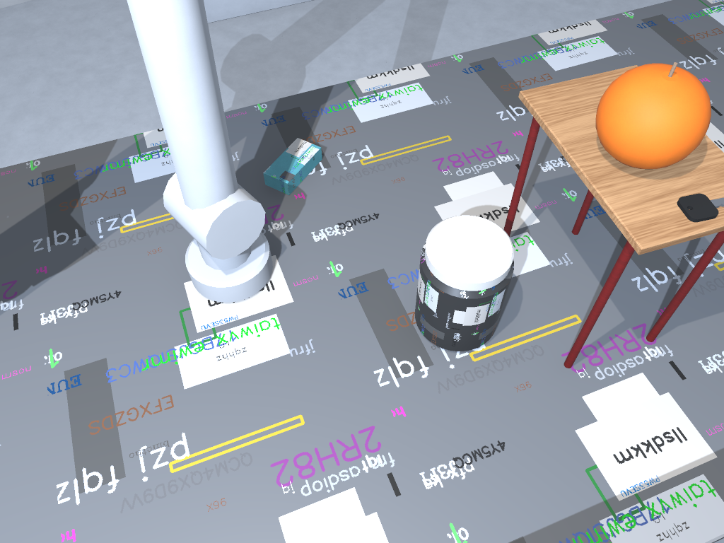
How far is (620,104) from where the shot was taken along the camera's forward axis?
0.436 metres

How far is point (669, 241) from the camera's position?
43.3 centimetres

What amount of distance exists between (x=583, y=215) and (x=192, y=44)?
44.4 cm

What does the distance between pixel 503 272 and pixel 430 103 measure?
393mm

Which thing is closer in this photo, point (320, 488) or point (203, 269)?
point (320, 488)

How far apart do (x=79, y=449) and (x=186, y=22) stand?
38.2 centimetres

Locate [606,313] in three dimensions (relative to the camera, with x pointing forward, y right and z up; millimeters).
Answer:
(641, 253, -43)

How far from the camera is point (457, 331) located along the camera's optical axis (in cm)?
58.1

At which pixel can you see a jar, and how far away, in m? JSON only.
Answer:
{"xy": [463, 282], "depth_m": 0.524}

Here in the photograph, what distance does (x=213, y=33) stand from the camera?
246.9cm

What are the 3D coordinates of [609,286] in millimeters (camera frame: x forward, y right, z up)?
(495, 197, -12)

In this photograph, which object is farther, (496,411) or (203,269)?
(203,269)

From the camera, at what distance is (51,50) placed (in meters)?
2.412

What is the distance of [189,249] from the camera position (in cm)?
65.3

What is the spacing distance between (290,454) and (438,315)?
0.601ft

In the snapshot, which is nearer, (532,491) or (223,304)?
(532,491)

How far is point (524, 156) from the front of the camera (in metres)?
0.573

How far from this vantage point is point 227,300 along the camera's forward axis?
64.6 centimetres
